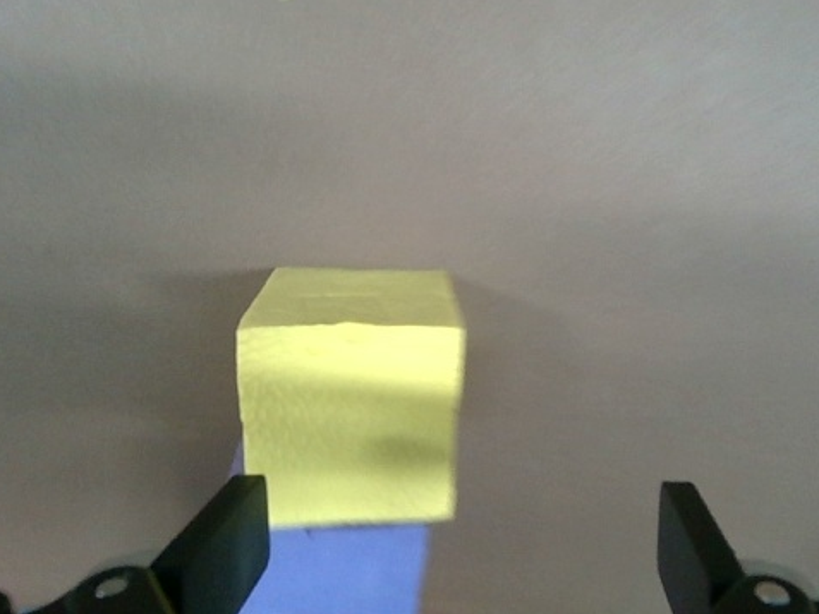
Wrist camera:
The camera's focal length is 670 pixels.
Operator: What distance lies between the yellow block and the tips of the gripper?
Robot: 5.0 cm
